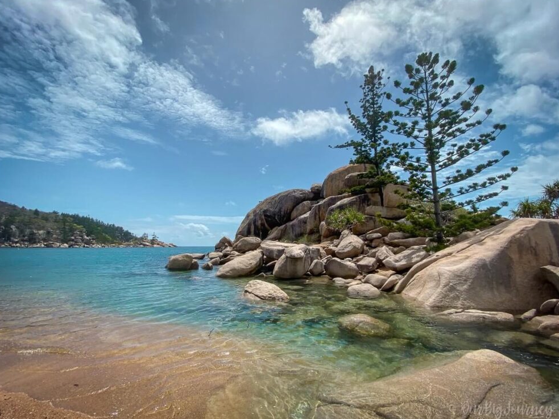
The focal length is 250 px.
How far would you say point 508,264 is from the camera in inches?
361

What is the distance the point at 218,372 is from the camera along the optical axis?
15.1 feet

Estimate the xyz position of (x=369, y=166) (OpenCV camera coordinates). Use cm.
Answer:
(1195, -571, 3377)

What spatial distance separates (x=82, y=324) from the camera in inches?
302

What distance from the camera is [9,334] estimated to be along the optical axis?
6.65 metres

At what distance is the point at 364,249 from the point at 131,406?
59.7 feet

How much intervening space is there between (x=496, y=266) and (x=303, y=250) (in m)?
10.2

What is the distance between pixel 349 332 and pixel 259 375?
3305 mm

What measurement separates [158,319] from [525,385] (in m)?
8.97

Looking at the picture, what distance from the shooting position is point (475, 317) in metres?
7.85

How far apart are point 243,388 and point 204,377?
0.82 m

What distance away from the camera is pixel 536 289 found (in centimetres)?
883

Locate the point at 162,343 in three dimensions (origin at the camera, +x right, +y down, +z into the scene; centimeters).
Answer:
(-286, 327, 615)

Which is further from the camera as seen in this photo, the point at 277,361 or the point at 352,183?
the point at 352,183

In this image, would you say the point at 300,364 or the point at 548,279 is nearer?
the point at 300,364

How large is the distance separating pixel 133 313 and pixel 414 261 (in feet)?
44.4

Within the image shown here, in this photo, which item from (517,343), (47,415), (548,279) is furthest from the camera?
(548,279)

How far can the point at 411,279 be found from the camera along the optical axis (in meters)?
11.7

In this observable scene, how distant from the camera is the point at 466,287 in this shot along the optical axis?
29.6 feet

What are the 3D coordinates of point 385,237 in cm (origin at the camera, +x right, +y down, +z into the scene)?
(883, 233, 2104)

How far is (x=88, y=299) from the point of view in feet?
37.5

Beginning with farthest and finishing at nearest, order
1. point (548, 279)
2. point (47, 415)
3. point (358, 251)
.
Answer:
point (358, 251)
point (548, 279)
point (47, 415)
